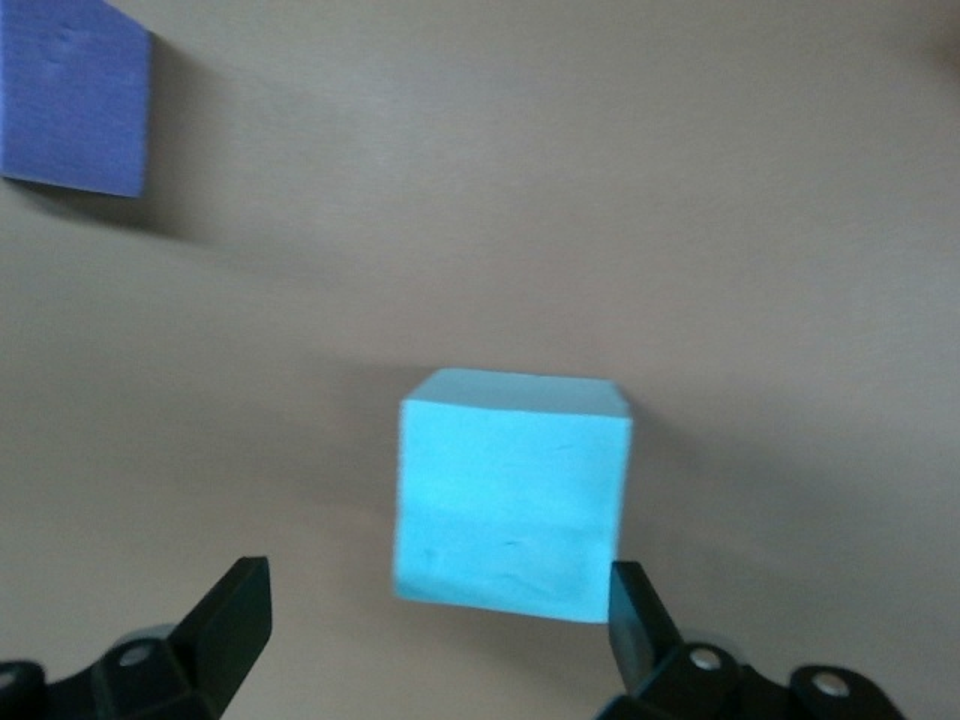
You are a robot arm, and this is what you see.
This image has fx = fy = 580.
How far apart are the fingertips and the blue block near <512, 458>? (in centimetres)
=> ~3.9 cm
